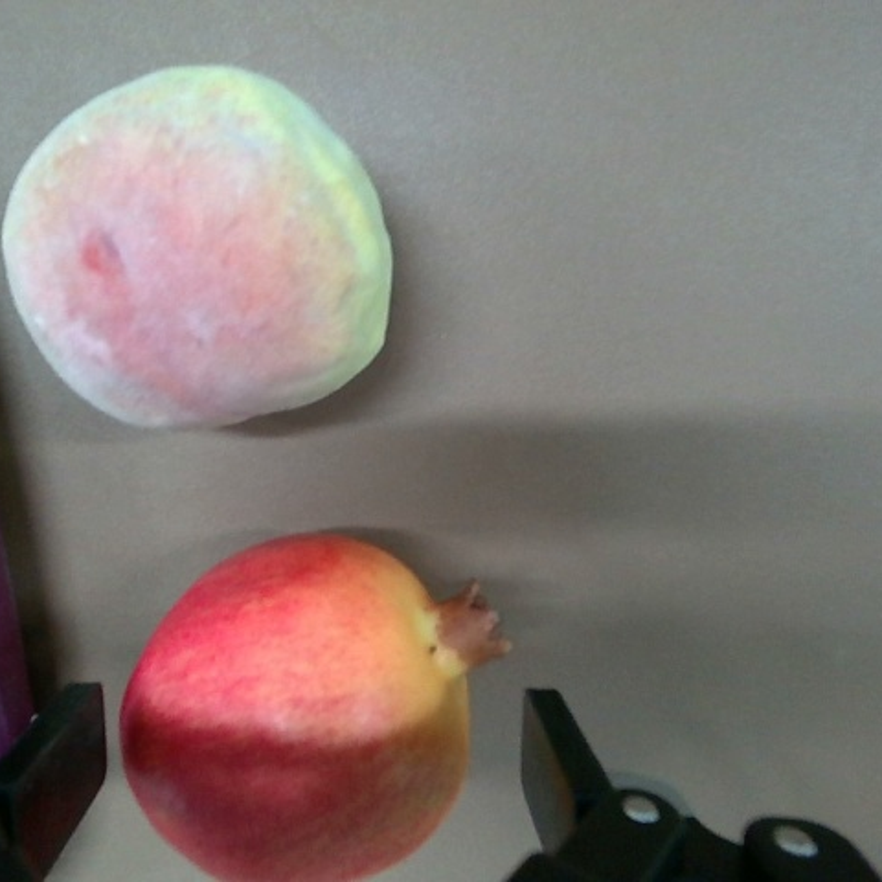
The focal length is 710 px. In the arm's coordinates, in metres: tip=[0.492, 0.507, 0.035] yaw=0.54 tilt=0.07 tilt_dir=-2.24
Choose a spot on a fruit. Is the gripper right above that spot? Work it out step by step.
Fruit: at (294, 708)
Where the gripper would land: (319, 702)
Error right in the picture ≈ -0.001 m
Error up in the picture ≈ 0.014 m
Picture right, in the arm's axes = (cos(yaw), sin(yaw)) = (cos(0.54), sin(0.54)) = (0.858, 0.514)
Picture up, in the arm's axes = (-sin(yaw), cos(yaw)) = (-0.514, 0.858)
Move = error right × picture right + error up × picture up = -0.001 × (0.858, 0.514) + 0.014 × (-0.514, 0.858) = (-0.008, 0.011) m
Target = tip + move = (0.492, 0.507) + (-0.008, 0.011) = (0.484, 0.518) m
Length of the move = √((-0.008)² + 0.011²) = 0.014 m
Lined up (within 0.02 m)? 0.014 < 0.02, so yes
